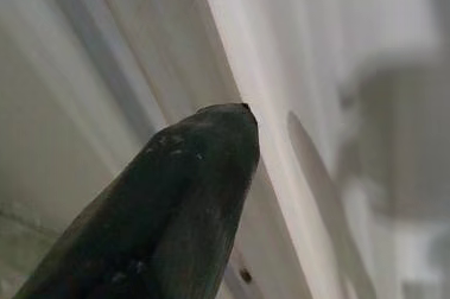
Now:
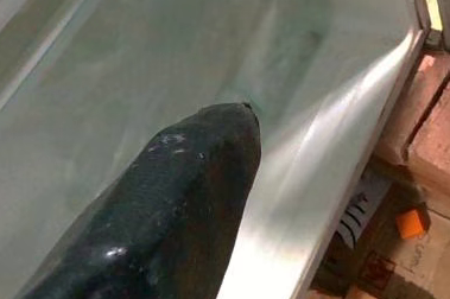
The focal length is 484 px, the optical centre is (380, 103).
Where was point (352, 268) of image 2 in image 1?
out of view
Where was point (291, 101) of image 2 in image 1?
out of view
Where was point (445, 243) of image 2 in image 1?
out of view
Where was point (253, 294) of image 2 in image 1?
out of view
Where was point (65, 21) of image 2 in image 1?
out of view
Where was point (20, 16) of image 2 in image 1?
out of view
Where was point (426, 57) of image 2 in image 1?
out of view
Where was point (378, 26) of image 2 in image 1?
out of view
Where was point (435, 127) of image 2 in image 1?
out of view
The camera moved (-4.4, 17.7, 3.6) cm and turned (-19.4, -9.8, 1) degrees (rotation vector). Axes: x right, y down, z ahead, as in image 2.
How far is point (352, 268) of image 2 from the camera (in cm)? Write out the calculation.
Match in image 1: out of view, so can't triangulate
Depth ≈ 59.3 cm
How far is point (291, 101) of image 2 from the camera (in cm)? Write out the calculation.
Match in image 1: out of view, so can't triangulate
Depth ≈ 46.4 cm
